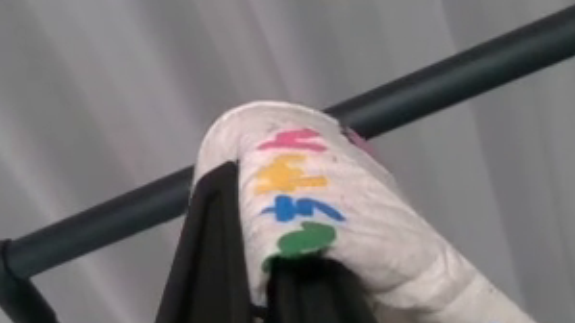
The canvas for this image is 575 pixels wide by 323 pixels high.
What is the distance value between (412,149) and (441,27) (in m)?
0.199

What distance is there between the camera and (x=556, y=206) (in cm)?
116.6

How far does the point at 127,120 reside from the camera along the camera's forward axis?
96.2 centimetres

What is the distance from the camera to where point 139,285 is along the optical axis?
1108mm

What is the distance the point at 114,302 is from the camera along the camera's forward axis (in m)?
1.117

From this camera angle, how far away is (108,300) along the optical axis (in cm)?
111.0

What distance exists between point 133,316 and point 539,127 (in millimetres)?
771

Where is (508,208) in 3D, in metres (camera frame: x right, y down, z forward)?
(0.378, 0.085, 1.147)

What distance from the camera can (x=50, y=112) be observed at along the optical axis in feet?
3.061

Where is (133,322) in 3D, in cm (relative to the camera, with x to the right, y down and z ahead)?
(-28.9, 30.5, 114.2)

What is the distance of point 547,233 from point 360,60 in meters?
0.497

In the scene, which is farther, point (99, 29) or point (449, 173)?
point (449, 173)

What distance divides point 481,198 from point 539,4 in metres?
0.327

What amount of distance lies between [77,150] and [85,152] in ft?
0.041

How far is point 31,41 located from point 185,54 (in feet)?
0.737

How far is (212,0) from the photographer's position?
2.956 feet

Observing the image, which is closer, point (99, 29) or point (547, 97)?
point (99, 29)

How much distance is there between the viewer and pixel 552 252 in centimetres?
121.7

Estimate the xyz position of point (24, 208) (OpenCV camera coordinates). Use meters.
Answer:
(-0.442, 0.079, 1.003)

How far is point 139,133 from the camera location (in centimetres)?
97.4
